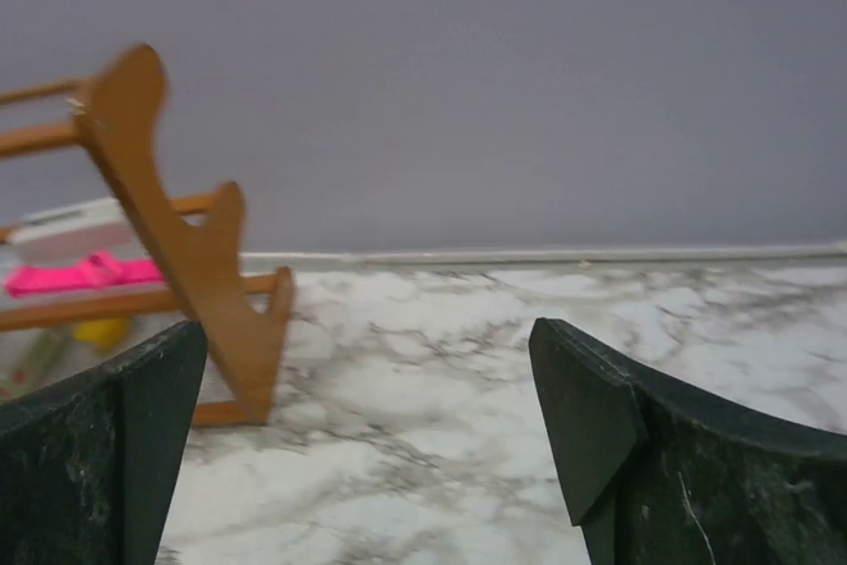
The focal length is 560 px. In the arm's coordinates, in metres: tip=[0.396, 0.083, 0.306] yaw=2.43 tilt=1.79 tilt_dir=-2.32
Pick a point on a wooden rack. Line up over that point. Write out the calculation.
Wooden rack: at (116, 101)
Where the gripper would land: below the image
Offset right in the image ≈ -0.154 m
Offset up in the image ≈ 0.209 m
Image right, in the arm's axes = (cos(yaw), sin(yaw)) = (cos(2.43), sin(2.43)) = (-0.757, 0.653)
Image up, in the arm's axes = (-sin(yaw), cos(yaw)) = (-0.653, -0.757)
Move = offset right × image right + offset up × image up = -0.154 × (-0.757, 0.653) + 0.209 × (-0.653, -0.757) = (-0.020, -0.259) m
Goal = tip + move = (0.396, 0.083) + (-0.020, -0.259) = (0.376, -0.176) m
Length of the move = √((-0.020)² + (-0.259)²) = 0.260 m
Lined up already (within 0.02 m)? 0.260 ≥ 0.02, so no
